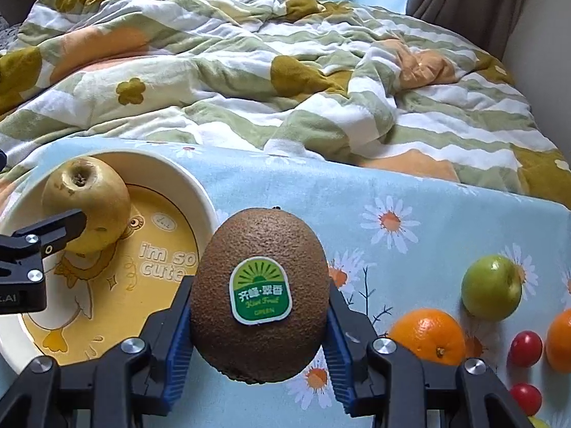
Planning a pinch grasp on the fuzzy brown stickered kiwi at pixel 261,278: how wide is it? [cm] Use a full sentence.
A grasp on the fuzzy brown stickered kiwi at pixel 261,278 requires a jaw opening of about 4.4 cm.
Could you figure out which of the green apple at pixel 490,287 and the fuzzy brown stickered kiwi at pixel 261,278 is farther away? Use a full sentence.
Of the two, the green apple at pixel 490,287 and the fuzzy brown stickered kiwi at pixel 261,278, the farther is the green apple.
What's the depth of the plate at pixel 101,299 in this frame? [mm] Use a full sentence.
Along the camera's viewing axis, the plate at pixel 101,299 is 207 mm out.
